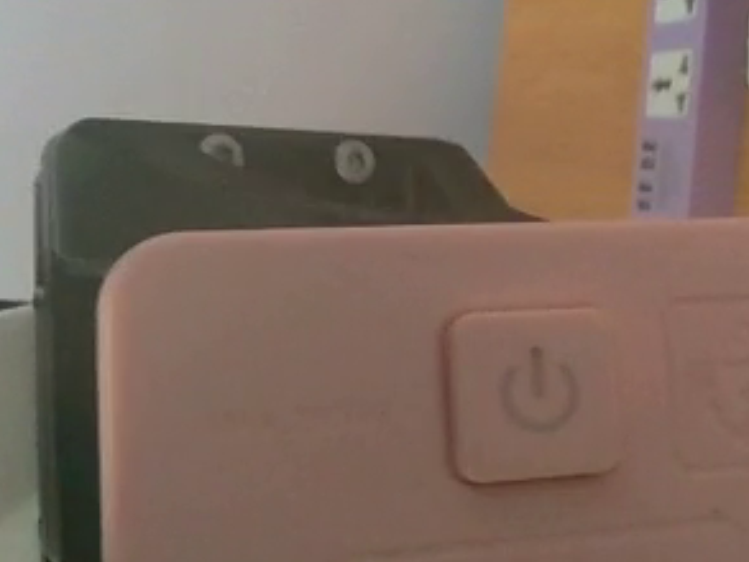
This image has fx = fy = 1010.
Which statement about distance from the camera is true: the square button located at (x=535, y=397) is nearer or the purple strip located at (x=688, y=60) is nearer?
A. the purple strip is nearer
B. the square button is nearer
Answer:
B.
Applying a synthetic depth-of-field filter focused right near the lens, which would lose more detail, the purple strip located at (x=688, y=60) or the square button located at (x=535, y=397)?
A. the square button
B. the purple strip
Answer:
B.
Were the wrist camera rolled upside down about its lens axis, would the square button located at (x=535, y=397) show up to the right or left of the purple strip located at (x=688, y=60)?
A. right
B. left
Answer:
A.
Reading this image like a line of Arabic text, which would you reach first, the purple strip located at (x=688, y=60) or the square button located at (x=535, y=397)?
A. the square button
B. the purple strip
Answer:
B.
